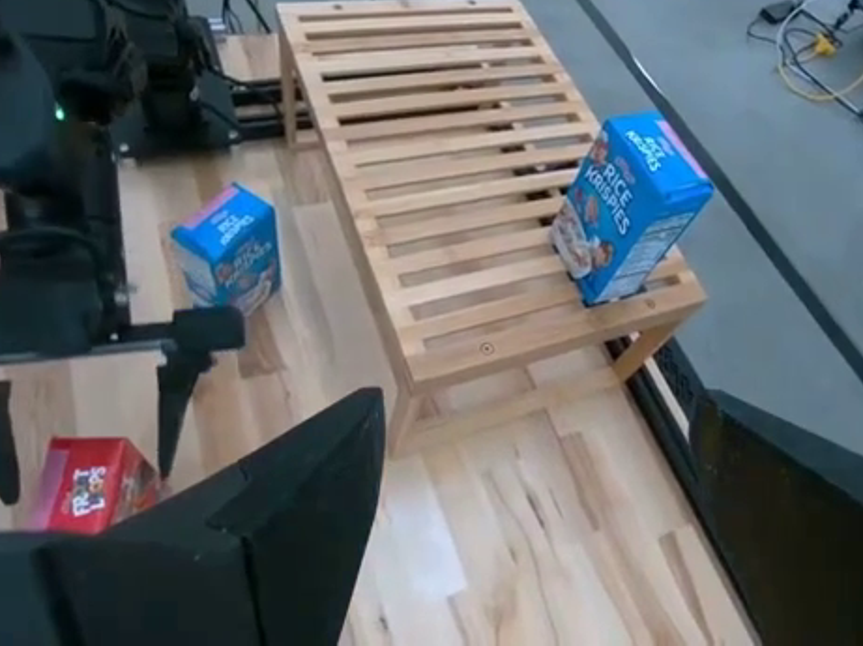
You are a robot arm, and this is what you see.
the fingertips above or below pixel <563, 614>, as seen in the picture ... Above
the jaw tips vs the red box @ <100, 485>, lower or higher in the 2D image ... Higher
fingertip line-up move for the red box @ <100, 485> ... 245 mm left; 171 mm down
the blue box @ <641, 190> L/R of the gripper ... Right
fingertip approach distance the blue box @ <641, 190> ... 287 mm
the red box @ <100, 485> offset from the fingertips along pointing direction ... 208 mm
